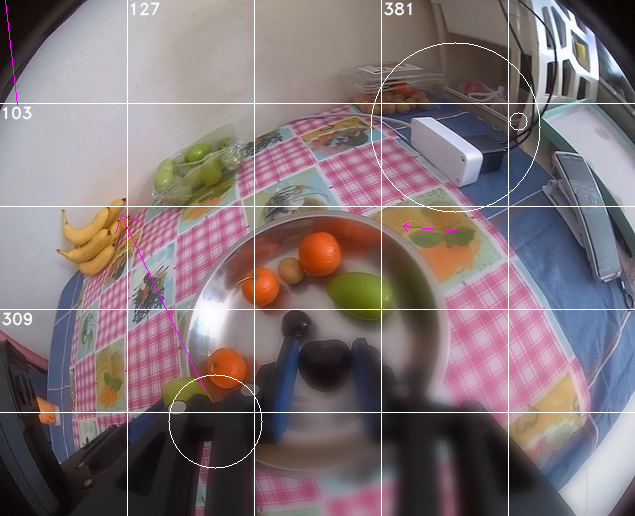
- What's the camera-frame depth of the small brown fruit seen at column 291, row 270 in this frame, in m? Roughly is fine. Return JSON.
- {"answer_m": 0.23}
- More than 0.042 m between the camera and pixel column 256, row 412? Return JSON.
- {"answer": true}
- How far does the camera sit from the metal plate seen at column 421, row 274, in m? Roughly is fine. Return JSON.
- {"answer_m": 0.18}
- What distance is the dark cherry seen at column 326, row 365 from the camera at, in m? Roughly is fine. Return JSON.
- {"answer_m": 0.12}
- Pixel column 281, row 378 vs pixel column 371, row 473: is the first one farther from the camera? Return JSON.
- {"answer": false}
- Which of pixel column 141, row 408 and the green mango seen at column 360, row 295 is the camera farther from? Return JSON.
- {"answer": "pixel column 141, row 408"}
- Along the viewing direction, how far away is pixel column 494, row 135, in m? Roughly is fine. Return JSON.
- {"answer_m": 0.28}
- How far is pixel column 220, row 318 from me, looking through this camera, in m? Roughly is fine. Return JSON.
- {"answer_m": 0.24}
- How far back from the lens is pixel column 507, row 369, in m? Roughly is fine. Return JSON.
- {"answer_m": 0.15}
